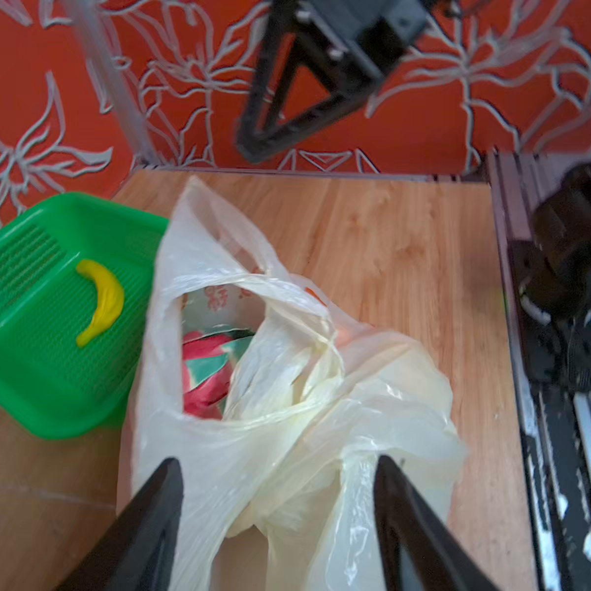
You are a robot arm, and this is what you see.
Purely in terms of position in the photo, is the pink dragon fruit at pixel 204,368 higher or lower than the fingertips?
higher
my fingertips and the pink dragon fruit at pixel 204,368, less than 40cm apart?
yes
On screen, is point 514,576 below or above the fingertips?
below
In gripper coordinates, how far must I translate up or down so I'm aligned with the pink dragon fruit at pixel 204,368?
9.5cm down
